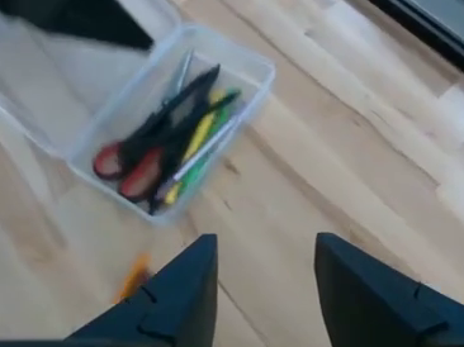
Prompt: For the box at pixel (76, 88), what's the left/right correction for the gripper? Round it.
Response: Left 19 cm.

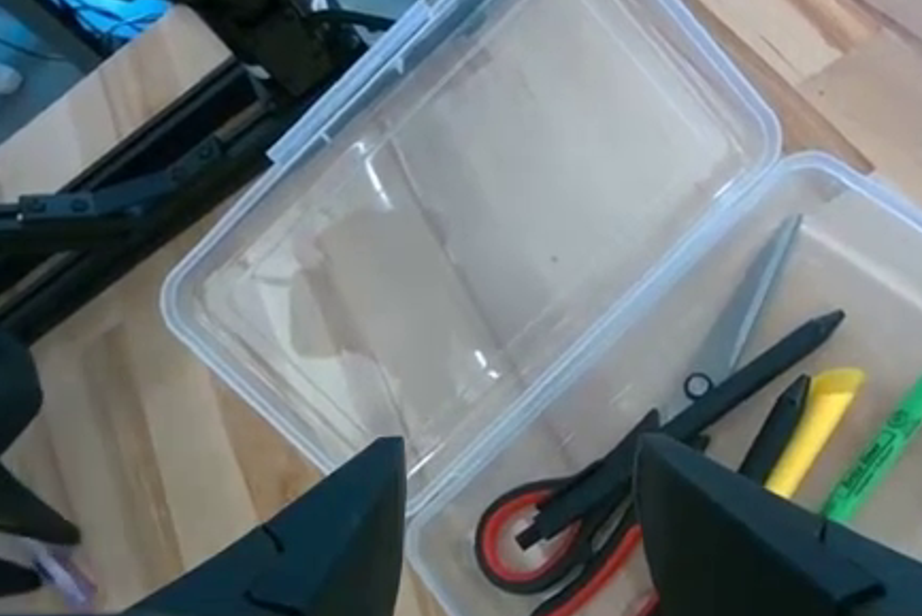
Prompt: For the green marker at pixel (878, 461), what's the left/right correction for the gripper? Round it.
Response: Right 13 cm.

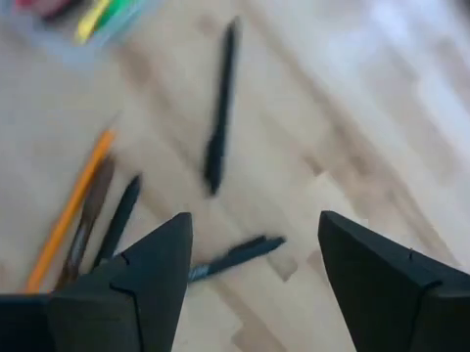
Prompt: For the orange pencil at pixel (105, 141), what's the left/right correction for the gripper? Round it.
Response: Left 10 cm.

